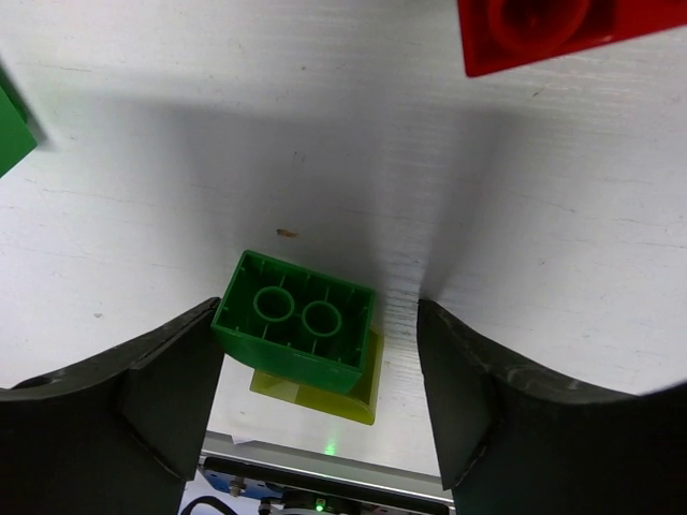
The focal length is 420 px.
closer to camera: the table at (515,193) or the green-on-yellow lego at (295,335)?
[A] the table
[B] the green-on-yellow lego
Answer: A
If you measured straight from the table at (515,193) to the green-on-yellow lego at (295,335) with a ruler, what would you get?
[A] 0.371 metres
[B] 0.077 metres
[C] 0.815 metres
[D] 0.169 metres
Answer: B
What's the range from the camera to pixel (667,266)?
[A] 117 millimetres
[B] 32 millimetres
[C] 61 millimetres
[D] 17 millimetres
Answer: A
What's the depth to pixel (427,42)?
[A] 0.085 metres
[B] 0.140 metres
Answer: A
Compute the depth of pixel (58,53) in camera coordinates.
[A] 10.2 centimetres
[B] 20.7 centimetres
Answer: A
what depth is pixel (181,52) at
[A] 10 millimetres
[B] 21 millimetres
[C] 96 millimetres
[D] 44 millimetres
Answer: C
